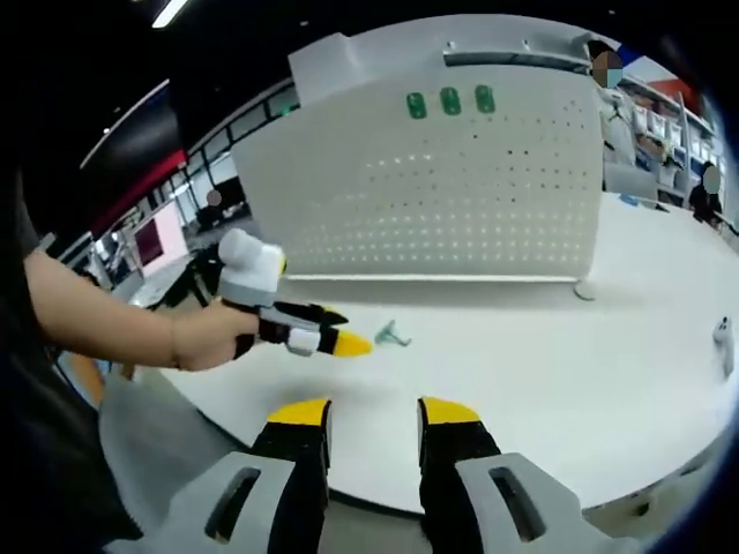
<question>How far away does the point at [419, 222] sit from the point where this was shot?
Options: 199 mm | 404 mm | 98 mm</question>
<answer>404 mm</answer>
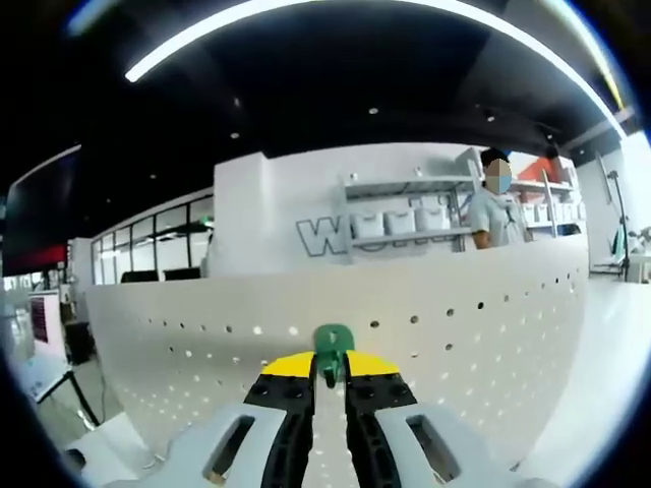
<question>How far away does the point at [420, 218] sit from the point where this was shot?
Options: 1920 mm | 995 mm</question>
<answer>1920 mm</answer>
